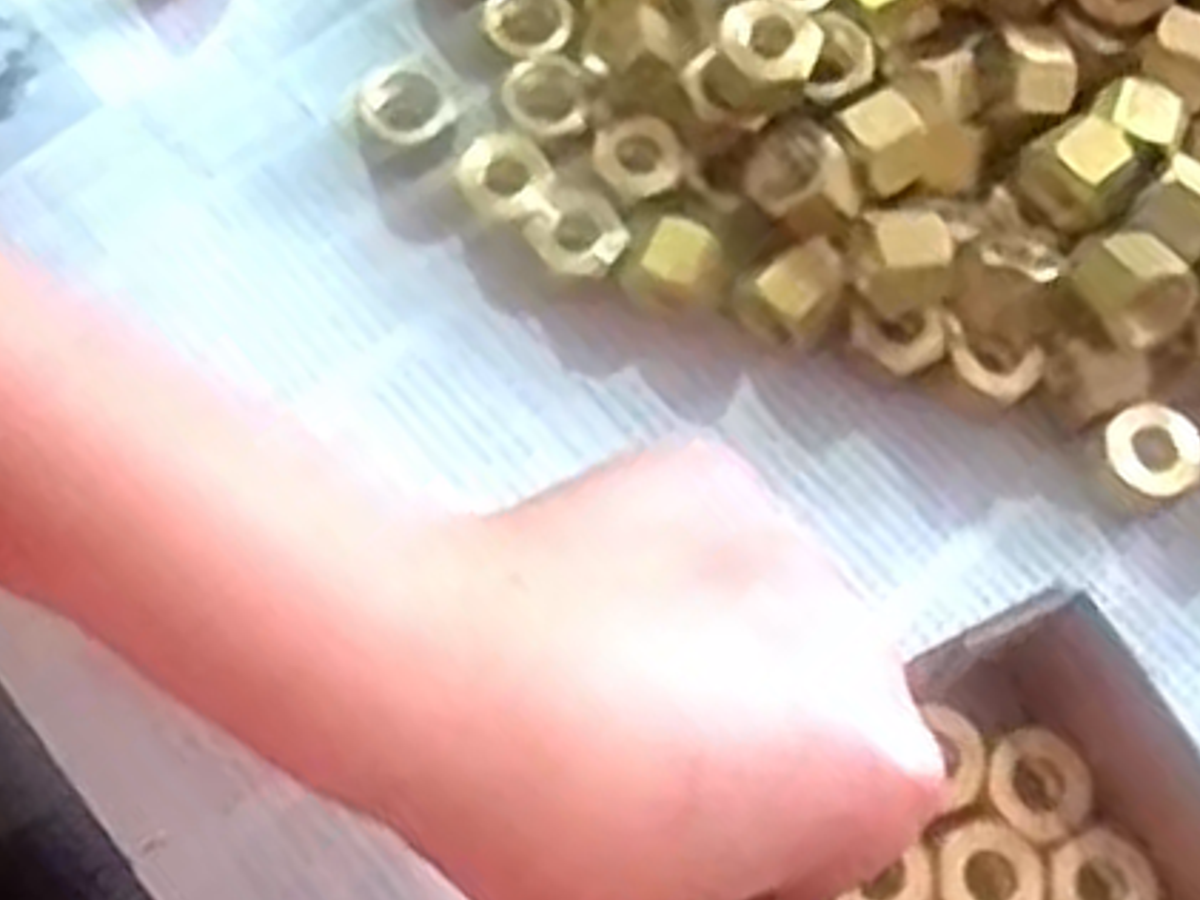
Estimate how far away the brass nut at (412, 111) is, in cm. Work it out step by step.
Edges: (354, 107), (457, 107)
Real size ≈ 2.5 cm
Apparent size = 457 - 354 = 103 px
Focal length ≈ 1880 px
Distance = focal length · real size / apparent size = 1880 · 2.5 / 103 = 45.6 cm
